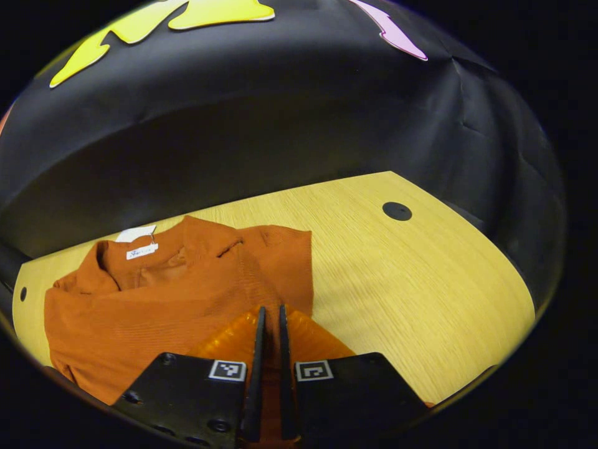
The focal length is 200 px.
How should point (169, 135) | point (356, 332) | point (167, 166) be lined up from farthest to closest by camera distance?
1. point (167, 166)
2. point (169, 135)
3. point (356, 332)

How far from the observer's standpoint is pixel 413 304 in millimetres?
177

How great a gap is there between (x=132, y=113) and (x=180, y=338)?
28.3 centimetres

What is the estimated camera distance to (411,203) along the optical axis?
0.336 m

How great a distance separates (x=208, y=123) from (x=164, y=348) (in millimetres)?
286

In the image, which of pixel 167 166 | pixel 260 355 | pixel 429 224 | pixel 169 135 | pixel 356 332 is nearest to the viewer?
pixel 260 355

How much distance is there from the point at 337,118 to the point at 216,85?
0.183 meters

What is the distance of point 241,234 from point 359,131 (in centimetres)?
27.0

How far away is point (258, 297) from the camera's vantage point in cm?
16.8

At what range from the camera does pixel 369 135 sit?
0.314 meters

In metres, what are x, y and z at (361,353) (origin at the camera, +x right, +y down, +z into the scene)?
(0.062, 0.132, 0.140)

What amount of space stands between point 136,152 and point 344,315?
32.0cm

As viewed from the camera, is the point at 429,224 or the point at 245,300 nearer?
the point at 245,300

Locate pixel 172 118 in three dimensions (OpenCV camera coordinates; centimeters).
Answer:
(-14.3, -14.5, 16.8)

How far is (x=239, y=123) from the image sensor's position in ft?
0.707

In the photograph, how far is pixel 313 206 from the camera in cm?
31.7

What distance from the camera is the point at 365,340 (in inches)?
5.96

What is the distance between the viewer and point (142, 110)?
0.448ft

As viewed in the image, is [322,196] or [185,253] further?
[322,196]

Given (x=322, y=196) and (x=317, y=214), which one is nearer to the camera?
(x=317, y=214)

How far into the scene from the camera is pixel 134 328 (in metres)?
0.124

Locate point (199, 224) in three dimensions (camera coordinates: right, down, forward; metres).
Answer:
(-0.140, -0.001, 0.258)

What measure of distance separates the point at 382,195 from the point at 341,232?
0.150 meters
